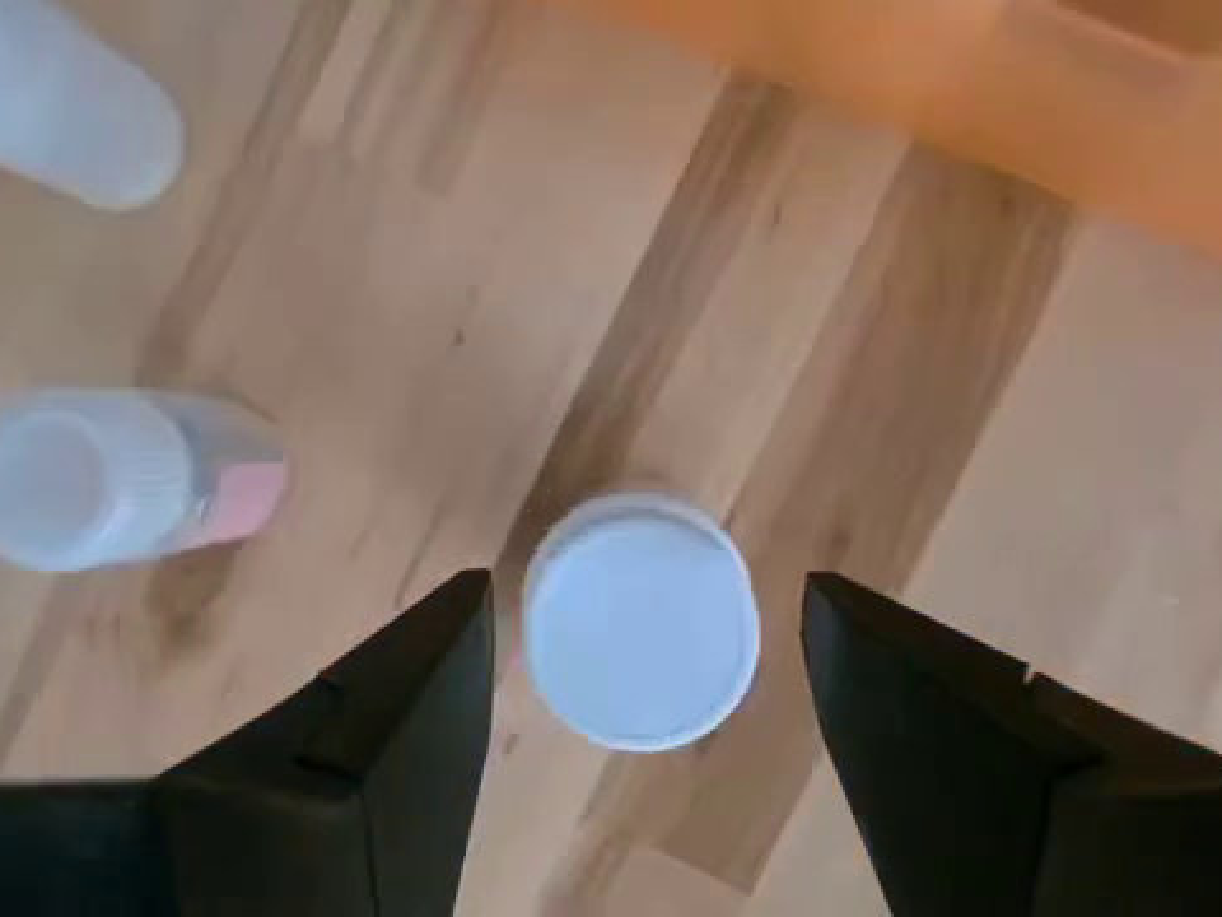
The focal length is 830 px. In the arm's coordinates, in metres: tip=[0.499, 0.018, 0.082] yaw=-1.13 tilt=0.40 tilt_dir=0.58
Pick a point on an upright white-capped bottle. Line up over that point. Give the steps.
Upright white-capped bottle: pixel (640, 620)
Spot straight below the gripper: (656, 589)
Error right in the picture ≈ -0.003 m
Error up in the picture ≈ -0.005 m
Picture right, in the arm's axes = (cos(yaw), sin(yaw)) = (cos(-1.13), sin(-1.13)) = (0.427, -0.904)
Picture up, in the arm's axes = (-sin(yaw), cos(yaw)) = (0.904, 0.427)
Move = error right · picture right + error up · picture up = -0.003 · (0.427, -0.904) + (-0.005) · (0.904, 0.427) = (-0.006, 0.001) m
Target = tip + move = (0.499, 0.018) + (-0.006, 0.001) = (0.493, 0.019) m
Length of the move = √((-0.006)² + 0.001²) = 0.006 m
Lined up before moving (within 0.02 m)? 0.006 < 0.02, so yes
